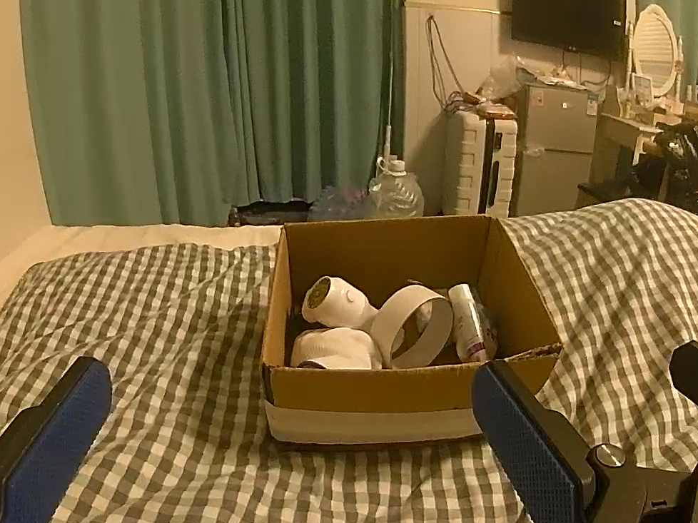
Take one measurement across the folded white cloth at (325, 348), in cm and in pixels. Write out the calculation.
True span ≈ 7.1 cm
Edges: (292, 348), (376, 348)
Apparent span = 376 - 292 = 84 px
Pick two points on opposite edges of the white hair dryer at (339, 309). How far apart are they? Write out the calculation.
True span ≈ 4.1 cm
Edges: (335, 327), (346, 281)
Apparent span = √((346 - 335)² + (327 - 281)²) = 47 px
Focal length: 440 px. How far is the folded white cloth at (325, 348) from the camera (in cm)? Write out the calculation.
Distance = focal length · true span / apparent span = 440 · 7.1 / 84 = 37.2 cm
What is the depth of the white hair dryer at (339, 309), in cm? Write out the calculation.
Distance = focal length · true span / apparent span = 440 · 4.1 / 47 = 38.4 cm
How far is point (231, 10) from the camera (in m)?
2.04
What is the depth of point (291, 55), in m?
2.19
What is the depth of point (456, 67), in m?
2.03
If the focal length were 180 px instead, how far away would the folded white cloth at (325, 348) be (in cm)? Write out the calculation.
Distance = focal length · true span / apparent span = 180 · 7.1 / 84 = 15.2 cm
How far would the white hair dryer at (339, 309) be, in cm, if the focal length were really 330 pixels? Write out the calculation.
Distance = focal length · true span / apparent span = 330 · 4.1 / 47 = 28.8 cm
